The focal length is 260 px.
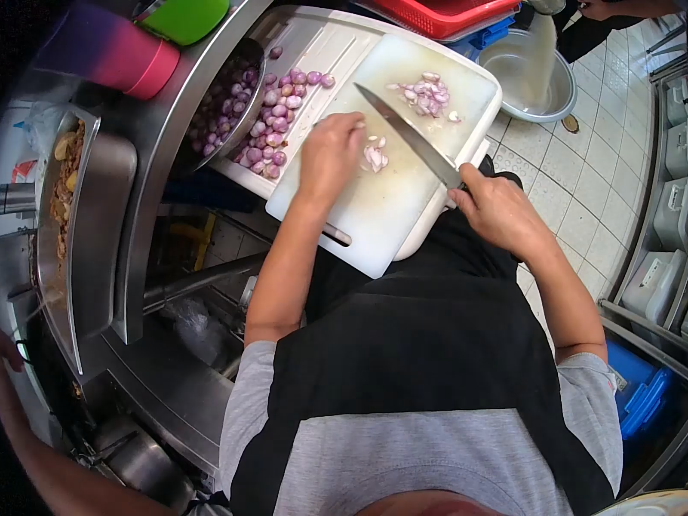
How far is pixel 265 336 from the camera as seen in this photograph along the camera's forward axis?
12.49 inches

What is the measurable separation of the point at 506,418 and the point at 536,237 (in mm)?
178

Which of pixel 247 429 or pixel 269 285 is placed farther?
pixel 269 285

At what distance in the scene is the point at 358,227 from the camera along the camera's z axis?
1.230ft

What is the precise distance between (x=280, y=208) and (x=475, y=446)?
1.241 feet

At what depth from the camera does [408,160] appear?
0.353m

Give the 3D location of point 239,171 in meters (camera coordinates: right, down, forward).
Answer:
(-0.186, -0.151, 0.419)

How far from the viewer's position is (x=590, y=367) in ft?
0.544

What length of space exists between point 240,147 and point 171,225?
35.74 inches

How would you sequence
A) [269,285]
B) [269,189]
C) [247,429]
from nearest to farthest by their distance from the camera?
[247,429] < [269,285] < [269,189]

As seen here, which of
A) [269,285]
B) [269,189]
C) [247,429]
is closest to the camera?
[247,429]

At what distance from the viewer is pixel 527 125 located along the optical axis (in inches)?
31.88

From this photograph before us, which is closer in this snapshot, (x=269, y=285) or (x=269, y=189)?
(x=269, y=285)

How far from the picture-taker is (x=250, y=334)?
322 mm

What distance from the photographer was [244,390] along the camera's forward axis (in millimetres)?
228

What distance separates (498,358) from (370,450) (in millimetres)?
118

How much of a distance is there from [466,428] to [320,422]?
0.108 metres

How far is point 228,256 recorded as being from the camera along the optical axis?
1.207 meters

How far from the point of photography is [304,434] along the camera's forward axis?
169 millimetres

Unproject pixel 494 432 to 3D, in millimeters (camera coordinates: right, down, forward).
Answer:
(104, 125, 135)

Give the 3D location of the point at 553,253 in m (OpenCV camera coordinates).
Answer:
(0.216, -0.008, 0.212)

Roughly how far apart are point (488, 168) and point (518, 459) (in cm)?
100.4
